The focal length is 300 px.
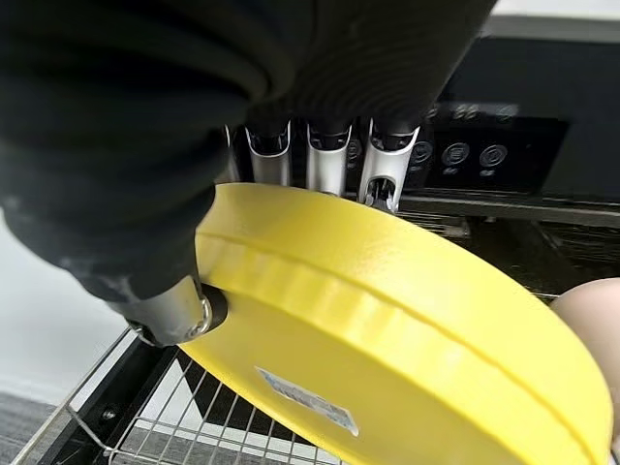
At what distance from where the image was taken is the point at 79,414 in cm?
23.8

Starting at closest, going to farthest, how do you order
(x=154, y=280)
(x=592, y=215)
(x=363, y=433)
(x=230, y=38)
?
1. (x=230, y=38)
2. (x=154, y=280)
3. (x=363, y=433)
4. (x=592, y=215)

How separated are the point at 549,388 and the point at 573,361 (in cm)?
1.8

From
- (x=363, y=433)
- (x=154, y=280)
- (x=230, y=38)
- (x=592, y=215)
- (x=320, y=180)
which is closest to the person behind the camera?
(x=230, y=38)

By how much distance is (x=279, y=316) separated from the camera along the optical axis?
8.4 cm

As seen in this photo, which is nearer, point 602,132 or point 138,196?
point 138,196

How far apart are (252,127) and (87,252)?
0.067m

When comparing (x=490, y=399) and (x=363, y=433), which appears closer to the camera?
(x=490, y=399)

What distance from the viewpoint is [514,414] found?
0.066m

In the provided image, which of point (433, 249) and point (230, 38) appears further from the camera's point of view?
point (433, 249)

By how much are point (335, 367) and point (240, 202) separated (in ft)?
0.197

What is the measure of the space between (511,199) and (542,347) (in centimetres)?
18.1

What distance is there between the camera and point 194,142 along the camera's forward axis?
1.91 inches

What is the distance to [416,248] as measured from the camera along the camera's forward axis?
0.262 ft

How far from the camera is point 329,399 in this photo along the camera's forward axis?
136mm

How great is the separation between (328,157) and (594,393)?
10.8cm

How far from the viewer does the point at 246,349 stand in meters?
0.134

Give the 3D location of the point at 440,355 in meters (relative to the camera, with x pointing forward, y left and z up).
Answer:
(0.070, -0.033, -0.024)

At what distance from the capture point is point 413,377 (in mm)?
65

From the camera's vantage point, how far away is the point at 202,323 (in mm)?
88

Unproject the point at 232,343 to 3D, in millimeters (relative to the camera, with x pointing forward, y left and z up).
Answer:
(137, 29, -43)

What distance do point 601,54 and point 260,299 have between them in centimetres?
21.2

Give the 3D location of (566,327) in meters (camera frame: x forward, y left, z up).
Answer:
(0.086, -0.077, -0.022)
